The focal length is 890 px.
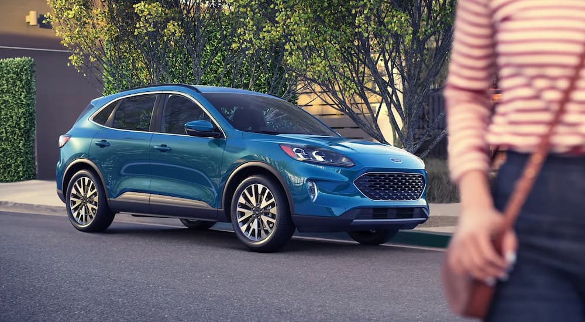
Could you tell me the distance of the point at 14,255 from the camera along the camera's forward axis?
29.5 feet

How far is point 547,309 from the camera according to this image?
189 centimetres

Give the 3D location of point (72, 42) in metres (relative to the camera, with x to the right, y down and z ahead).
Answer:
(-4.66, -2.51, 18.98)

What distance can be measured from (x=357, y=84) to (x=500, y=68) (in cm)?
1214

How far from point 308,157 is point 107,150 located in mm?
2961

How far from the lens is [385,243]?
10.6 metres

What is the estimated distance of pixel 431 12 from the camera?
44.6ft

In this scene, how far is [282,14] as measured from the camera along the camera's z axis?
13.7m

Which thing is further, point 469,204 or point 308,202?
point 308,202

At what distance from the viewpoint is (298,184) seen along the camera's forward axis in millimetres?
8703

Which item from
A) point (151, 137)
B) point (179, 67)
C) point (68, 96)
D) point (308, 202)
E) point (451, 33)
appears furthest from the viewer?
point (68, 96)

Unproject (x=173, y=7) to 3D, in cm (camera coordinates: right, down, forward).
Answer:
(-235, -303, 1767)

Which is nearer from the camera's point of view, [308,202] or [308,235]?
[308,202]

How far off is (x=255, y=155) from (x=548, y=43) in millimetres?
7215

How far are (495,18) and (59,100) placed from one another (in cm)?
2444

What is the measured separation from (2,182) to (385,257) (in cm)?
1515

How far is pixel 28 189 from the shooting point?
1917 centimetres

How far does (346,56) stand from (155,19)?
4433mm

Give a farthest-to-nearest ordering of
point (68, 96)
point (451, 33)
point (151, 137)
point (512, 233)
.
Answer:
point (68, 96), point (451, 33), point (151, 137), point (512, 233)

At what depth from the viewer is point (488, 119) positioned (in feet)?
6.88

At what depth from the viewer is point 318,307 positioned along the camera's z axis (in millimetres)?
6355

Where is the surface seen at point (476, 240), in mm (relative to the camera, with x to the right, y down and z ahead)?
(363, 158, 1766)

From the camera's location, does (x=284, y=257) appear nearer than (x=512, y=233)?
No
